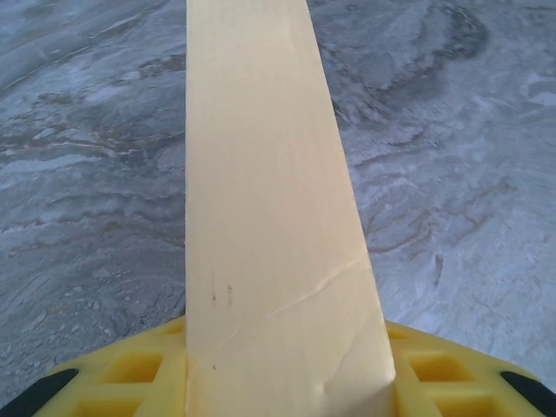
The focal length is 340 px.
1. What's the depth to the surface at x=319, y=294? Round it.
roughly 7 centimeters
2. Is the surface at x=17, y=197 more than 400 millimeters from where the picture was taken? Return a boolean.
false
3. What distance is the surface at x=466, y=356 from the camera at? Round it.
roughly 7 centimeters
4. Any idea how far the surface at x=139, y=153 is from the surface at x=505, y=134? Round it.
roughly 32 centimeters
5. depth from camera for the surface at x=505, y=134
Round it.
roughly 30 centimeters
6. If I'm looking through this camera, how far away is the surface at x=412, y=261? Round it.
roughly 23 centimeters
